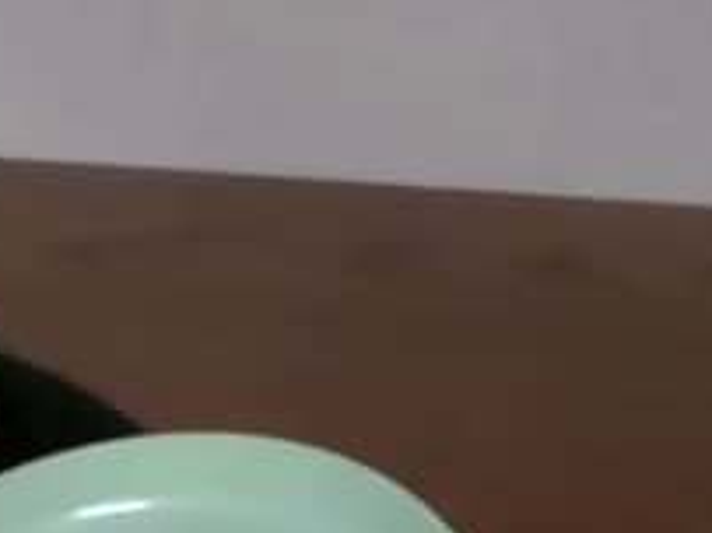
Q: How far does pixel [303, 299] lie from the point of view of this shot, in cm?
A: Close to 49.8 cm.
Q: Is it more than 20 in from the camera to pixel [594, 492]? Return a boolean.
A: False
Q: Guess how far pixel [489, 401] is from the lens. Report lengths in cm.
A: I'd estimate 43.6 cm.
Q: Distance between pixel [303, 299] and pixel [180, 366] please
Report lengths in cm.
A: Close to 7.4 cm.
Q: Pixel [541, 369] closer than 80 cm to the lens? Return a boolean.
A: True
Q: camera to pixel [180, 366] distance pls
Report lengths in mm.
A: Depth: 446 mm.
